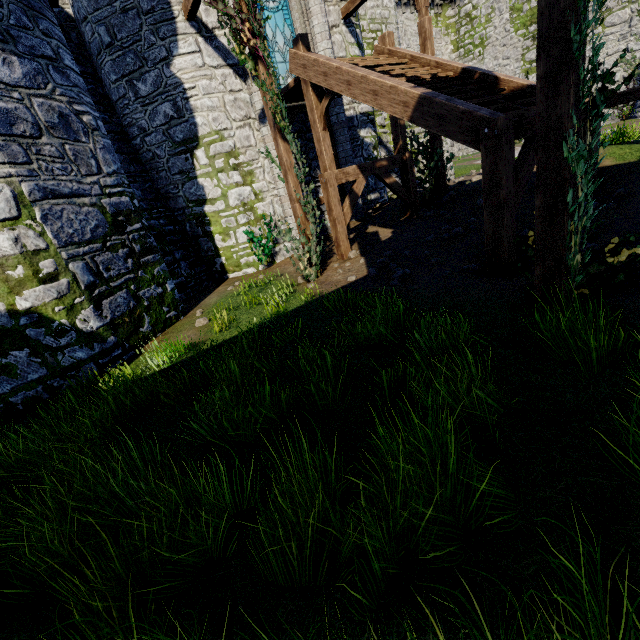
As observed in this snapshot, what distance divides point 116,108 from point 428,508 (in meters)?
14.4

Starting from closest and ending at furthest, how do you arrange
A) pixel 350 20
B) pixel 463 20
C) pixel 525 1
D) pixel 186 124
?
pixel 186 124 → pixel 350 20 → pixel 525 1 → pixel 463 20

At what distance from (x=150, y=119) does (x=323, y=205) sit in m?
6.43

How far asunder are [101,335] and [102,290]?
0.94m

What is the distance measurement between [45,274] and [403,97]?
293 inches

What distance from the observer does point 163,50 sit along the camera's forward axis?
9508 mm

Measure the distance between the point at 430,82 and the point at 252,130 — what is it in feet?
20.0

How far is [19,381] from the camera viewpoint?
5812 mm

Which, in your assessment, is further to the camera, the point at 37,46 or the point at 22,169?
the point at 37,46

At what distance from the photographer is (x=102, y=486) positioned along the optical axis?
3270mm

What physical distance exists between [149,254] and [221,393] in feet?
18.1

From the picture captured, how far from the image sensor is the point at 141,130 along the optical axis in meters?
10.6

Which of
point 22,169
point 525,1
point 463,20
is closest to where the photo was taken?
point 22,169

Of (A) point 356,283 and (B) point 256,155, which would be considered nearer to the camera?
(A) point 356,283

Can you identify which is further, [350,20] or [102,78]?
[350,20]

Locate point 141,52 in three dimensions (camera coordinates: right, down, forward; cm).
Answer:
(-538, -806, 964)

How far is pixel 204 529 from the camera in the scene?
2.46 meters

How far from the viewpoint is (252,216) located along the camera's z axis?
37.7 feet

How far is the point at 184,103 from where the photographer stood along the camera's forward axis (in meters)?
9.99

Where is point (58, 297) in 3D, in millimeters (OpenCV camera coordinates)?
(-4830, -416, 5910)

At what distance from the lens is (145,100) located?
10203mm

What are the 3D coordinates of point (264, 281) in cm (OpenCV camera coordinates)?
(-179, -124, 1034)

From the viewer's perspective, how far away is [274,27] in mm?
10758
